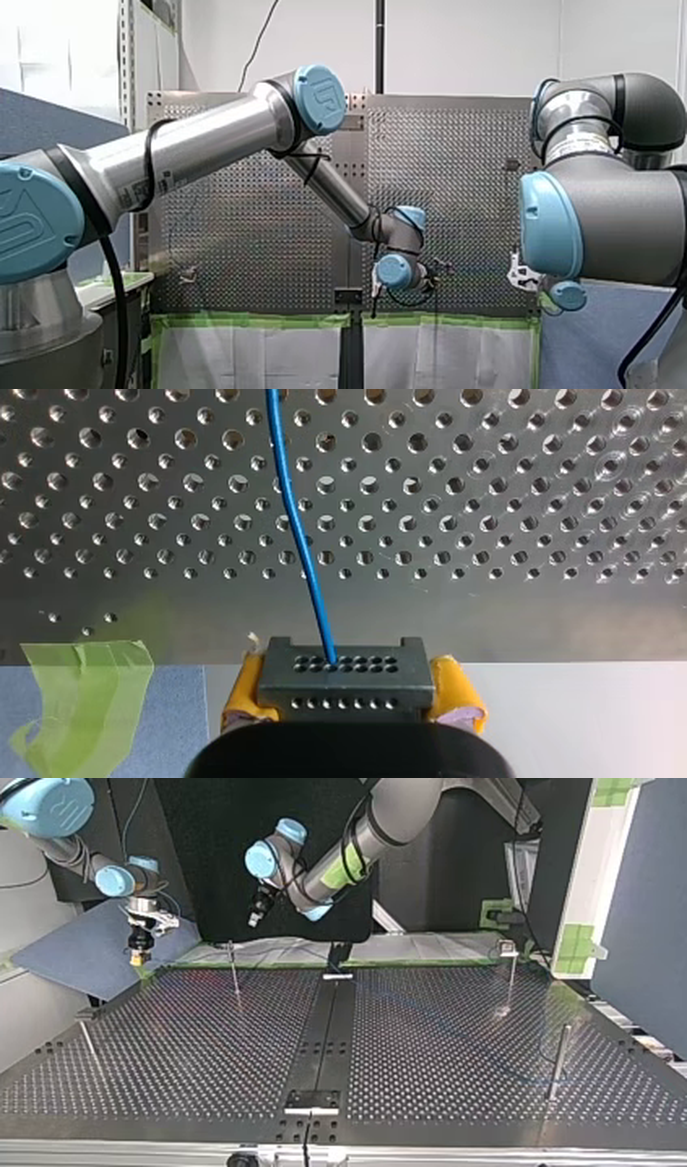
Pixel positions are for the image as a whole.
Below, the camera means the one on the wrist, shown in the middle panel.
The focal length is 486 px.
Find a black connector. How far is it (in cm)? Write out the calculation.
Position in the image: (344, 680)
Endpoints: (260, 679), (430, 679)
Size in the image = 430 - 260 = 170 px
Real size ≈ 4.1 cm
Depth = focal length * real size / size in the image = 486 * 4.1 / 170 = 11.7 cm
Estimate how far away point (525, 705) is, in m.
0.648
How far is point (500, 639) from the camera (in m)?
0.292
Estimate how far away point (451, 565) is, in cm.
25.6
